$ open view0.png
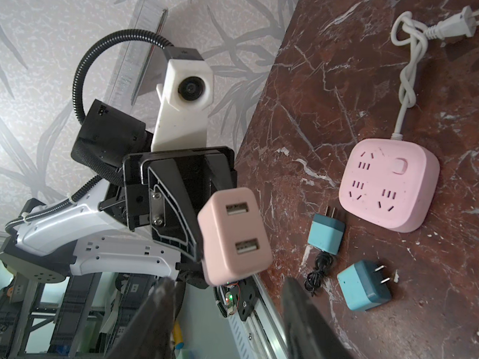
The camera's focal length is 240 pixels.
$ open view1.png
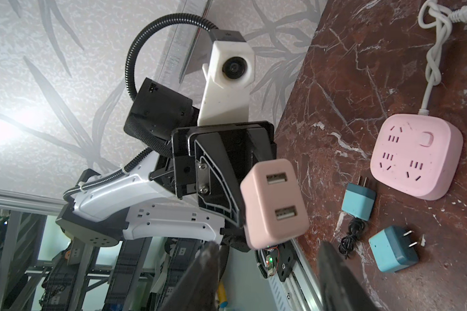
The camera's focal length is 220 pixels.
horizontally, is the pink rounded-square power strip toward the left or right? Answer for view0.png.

Right.

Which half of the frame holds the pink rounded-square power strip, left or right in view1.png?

Right.

